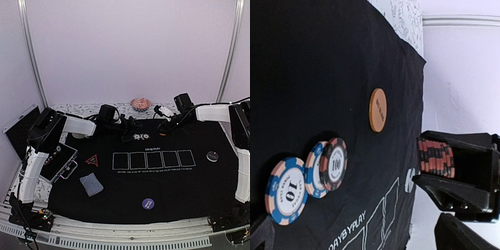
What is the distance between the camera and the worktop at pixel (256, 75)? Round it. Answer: 3 in
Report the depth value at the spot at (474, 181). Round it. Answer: 8 in
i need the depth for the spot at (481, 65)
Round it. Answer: 22 in
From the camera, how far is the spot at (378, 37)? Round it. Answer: 8 in
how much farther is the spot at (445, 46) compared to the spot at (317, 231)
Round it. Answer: 18 in
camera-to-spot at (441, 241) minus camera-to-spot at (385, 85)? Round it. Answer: -6 in
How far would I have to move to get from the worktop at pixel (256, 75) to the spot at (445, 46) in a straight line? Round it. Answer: 24 in
